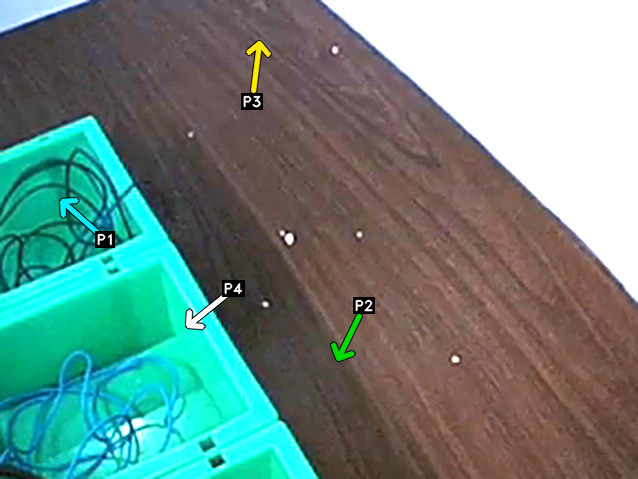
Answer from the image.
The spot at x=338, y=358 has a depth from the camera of forty-five centimetres.
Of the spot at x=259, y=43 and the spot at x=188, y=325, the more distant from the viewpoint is the spot at x=259, y=43.
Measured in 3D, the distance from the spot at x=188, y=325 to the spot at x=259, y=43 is thirty-three centimetres.
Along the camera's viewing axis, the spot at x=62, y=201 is forty-eight centimetres out.
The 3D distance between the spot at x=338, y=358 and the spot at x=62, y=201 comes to twenty-one centimetres.
